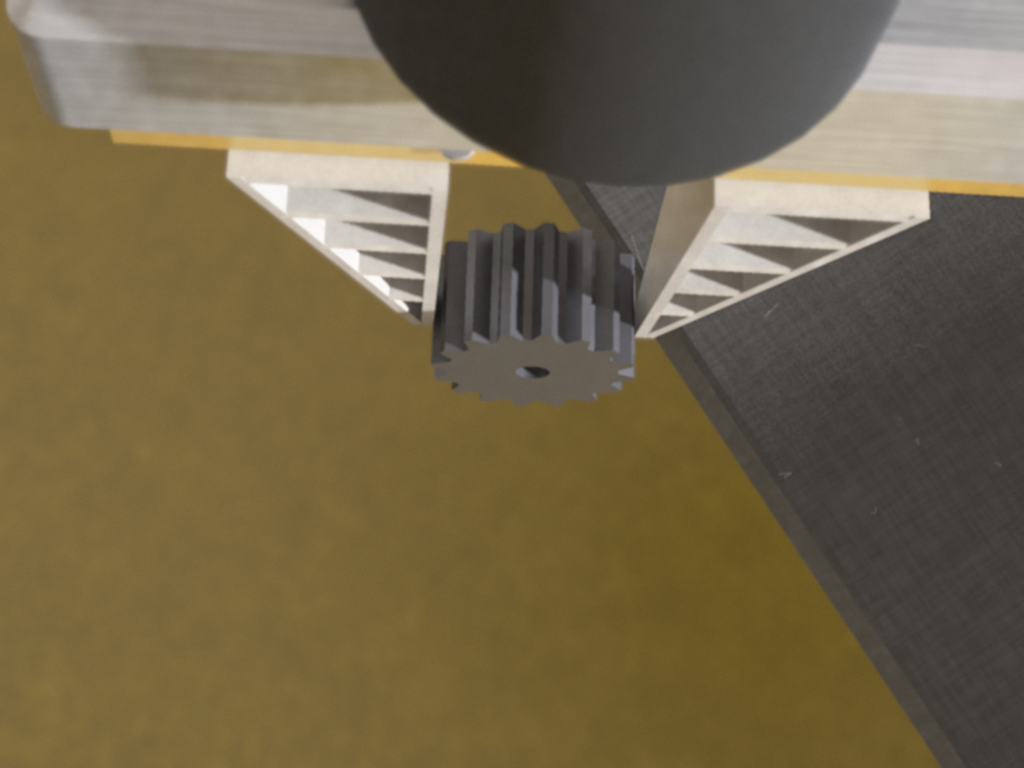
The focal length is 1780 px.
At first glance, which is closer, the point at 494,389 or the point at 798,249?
the point at 798,249

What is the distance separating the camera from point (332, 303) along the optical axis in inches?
56.26

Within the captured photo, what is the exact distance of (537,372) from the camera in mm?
315

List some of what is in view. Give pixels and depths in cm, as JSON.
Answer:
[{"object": "gear", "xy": [534, 315], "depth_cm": 29.9}]

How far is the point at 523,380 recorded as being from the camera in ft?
1.036

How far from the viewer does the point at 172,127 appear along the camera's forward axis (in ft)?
0.732

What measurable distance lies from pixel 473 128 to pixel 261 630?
47.97 inches

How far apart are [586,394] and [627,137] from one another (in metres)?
0.140

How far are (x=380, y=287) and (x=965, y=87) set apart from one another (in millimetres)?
111

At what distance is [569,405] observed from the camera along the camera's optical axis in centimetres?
141.5

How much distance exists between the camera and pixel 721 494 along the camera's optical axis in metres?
1.402

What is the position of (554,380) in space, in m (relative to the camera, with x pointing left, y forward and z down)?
(-0.008, 0.315, -0.001)

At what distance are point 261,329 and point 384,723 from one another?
1.068 feet

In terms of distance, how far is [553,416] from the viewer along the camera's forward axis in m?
1.413

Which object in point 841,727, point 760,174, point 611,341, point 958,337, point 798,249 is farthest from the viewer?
point 841,727

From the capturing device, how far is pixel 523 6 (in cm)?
16.7

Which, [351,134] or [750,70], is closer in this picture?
[750,70]

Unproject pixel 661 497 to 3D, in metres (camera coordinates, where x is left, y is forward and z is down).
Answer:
(-0.117, 1.401, 0.089)
